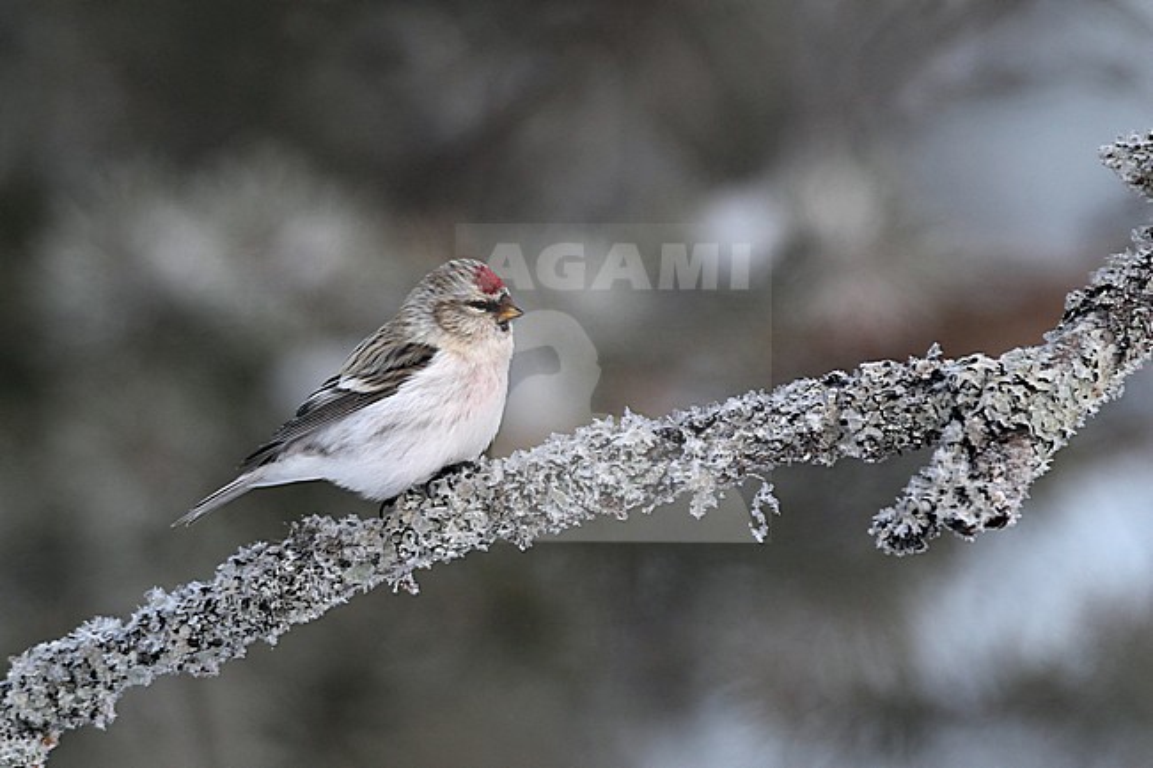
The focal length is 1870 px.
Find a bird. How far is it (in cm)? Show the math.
Location: (400, 398)
Edge pixels: (172, 525), (513, 305)
Span in the image = √((513 − 172)² + (525 − 305)²) = 406 px
Actual span ≈ 11.5 cm
Distance = focal length × actual span / span in the image = 1870 × 11.5 / 406 = 53.0 cm
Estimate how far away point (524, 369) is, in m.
0.65
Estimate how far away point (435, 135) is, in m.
0.69
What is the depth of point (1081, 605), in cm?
61.6
